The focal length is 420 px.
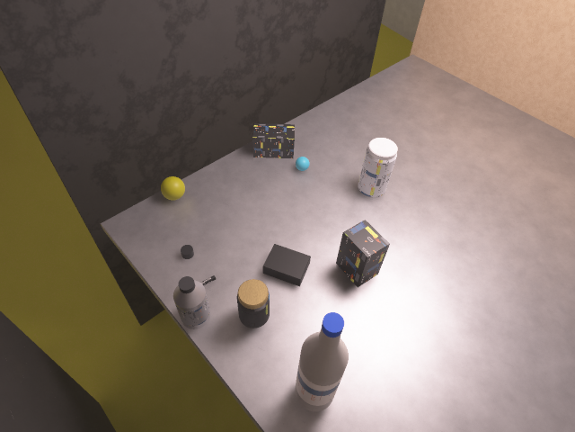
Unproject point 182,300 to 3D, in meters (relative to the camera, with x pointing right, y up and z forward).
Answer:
(-0.200, -0.161, 0.800)

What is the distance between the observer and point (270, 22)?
1.28 metres

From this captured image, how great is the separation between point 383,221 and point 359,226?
19.2 cm

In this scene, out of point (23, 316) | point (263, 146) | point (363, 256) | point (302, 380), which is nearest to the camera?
point (302, 380)

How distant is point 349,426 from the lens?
0.77 meters

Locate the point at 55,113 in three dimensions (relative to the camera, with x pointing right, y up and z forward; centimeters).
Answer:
(-55.0, 24.1, 99.1)

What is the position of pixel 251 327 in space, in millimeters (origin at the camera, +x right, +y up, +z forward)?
(-76, -231, 873)

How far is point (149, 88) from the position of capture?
1125 mm

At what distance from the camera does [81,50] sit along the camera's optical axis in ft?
3.10

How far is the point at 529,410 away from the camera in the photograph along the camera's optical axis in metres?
0.80

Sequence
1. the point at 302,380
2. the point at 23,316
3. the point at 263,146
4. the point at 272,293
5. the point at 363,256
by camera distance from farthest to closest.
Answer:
the point at 23,316
the point at 263,146
the point at 272,293
the point at 363,256
the point at 302,380

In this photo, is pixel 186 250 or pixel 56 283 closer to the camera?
pixel 186 250

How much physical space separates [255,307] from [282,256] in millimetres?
180

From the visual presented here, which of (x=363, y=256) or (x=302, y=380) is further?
(x=363, y=256)

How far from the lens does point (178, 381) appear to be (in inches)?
65.48

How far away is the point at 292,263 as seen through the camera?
952mm

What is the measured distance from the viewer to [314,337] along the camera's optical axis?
64.2cm

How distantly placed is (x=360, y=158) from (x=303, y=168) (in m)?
0.19

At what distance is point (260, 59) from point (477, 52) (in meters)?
0.74

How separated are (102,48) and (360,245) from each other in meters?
0.74

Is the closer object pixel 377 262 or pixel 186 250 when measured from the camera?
pixel 377 262

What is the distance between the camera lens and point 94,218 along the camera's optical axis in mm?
1266

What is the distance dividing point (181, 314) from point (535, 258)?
84.4 centimetres
